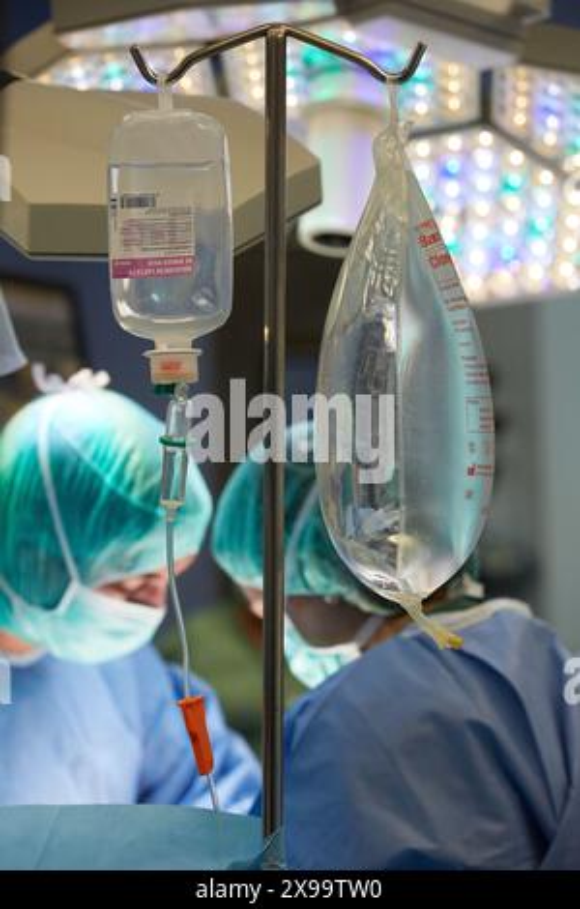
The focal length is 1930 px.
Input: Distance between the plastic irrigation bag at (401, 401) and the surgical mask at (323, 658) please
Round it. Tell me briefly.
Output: Estimated: 0.7 metres.
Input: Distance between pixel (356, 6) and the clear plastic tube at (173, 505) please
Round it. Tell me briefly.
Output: Estimated: 0.6 metres.
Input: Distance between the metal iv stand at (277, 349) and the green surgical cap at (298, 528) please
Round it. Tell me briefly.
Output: Estimated: 0.6 metres.
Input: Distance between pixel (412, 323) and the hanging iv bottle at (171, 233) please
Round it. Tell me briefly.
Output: Estimated: 0.2 metres.
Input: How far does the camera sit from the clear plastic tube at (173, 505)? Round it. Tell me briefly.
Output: Maybe 1.8 metres.
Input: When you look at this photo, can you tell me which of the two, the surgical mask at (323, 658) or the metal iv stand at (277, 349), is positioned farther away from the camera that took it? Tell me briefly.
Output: I think the surgical mask.
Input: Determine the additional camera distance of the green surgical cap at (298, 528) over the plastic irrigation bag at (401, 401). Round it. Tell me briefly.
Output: Close to 0.6 metres.
